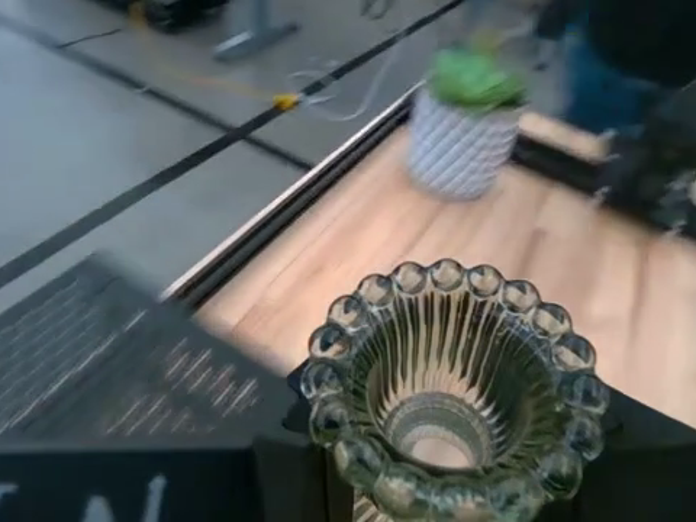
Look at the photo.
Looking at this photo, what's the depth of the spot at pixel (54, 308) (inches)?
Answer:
Roughly 11.0 inches
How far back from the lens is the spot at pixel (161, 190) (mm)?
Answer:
Roughly 1830 millimeters
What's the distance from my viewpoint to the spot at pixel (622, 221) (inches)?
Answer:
Roughly 24.6 inches
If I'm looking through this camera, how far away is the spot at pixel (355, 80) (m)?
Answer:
Roughly 2.661 meters
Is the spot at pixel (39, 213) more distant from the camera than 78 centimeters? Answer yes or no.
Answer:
Yes
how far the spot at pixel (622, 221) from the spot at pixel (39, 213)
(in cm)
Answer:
Roughly 177.5 centimeters
